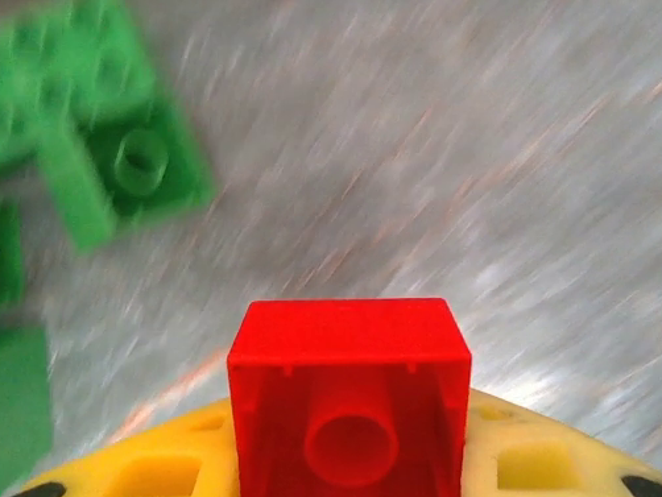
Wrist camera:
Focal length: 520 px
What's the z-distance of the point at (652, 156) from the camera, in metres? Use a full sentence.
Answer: The range from the camera to the point at (652, 156) is 0.162 m.
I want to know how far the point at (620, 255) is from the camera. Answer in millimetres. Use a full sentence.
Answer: The point at (620, 255) sits 164 mm from the camera.
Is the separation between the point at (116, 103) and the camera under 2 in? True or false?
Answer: false
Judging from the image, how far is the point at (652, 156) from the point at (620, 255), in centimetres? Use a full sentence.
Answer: Taking depth into account, the point at (652, 156) and the point at (620, 255) are 3.4 cm apart.
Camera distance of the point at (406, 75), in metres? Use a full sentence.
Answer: From the lens, the point at (406, 75) is about 0.158 m away.
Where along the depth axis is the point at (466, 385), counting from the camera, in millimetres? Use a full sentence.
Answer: In camera coordinates, the point at (466, 385) has a depth of 60 mm.
